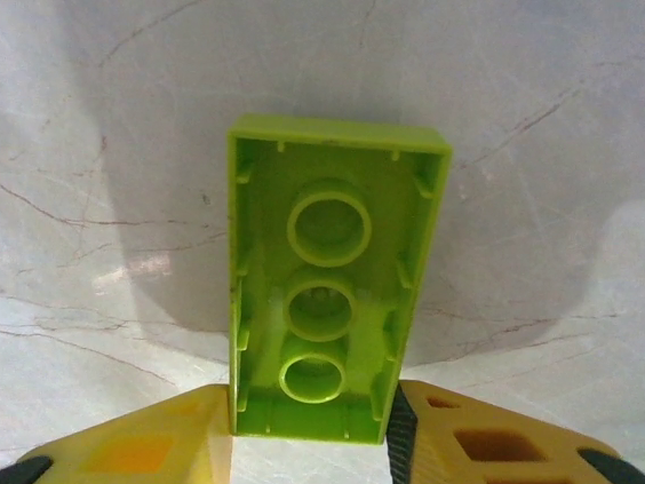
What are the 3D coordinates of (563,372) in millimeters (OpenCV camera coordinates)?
(54, 30, 104)

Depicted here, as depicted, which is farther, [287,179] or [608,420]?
[608,420]

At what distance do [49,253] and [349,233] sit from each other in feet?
0.194

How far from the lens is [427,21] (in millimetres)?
68

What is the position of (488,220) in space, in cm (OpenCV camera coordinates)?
(3.1, -0.4, 8.4)

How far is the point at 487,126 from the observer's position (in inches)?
2.98

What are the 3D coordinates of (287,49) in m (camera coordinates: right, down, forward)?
(-0.005, -0.030, 0.069)

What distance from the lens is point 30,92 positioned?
0.071 m

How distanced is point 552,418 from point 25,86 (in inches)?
5.16

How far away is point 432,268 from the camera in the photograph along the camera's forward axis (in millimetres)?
89

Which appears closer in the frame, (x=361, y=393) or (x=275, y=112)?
(x=275, y=112)

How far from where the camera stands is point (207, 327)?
0.096 metres

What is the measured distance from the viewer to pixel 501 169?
0.080 metres

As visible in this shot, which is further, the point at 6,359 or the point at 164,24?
the point at 6,359

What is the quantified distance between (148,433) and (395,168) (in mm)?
57

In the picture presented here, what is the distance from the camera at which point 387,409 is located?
88 mm

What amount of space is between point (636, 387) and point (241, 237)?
98 mm

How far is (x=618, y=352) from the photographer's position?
101mm

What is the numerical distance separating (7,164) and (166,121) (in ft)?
0.100

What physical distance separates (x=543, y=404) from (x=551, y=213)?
51 millimetres

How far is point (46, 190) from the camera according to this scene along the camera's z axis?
0.079m
